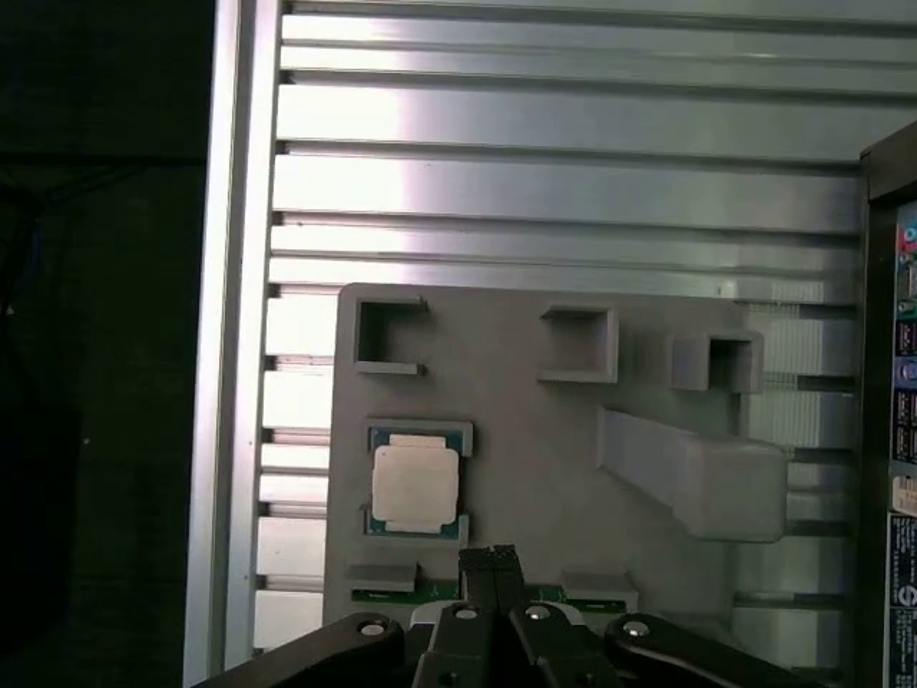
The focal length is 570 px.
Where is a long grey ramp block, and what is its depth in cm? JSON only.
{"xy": [687, 467], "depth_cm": 17.0}
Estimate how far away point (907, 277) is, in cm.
28.4
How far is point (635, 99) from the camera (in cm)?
31.4
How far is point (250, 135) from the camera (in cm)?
31.6
